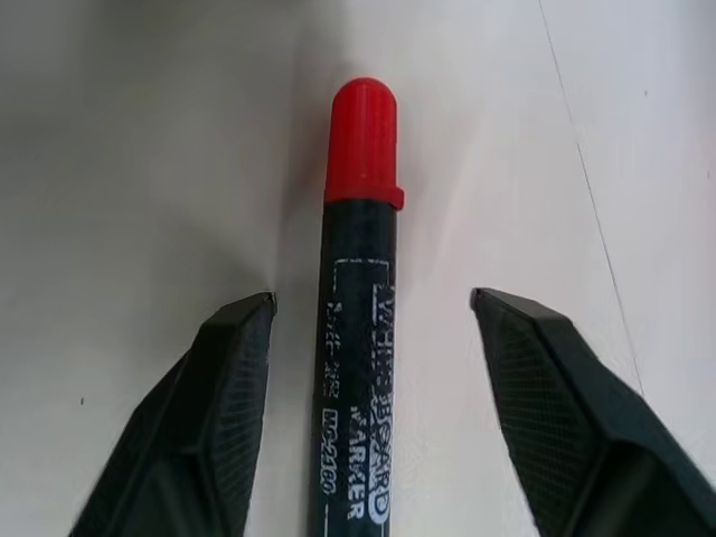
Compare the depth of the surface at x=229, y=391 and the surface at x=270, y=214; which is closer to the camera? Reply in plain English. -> Looks like the surface at x=229, y=391.
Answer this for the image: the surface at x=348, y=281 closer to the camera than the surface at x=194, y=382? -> nope
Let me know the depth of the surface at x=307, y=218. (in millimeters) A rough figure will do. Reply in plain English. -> I'd say 118 millimetres.
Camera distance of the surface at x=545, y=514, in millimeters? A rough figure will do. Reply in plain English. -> The surface at x=545, y=514 sits about 70 millimetres away.
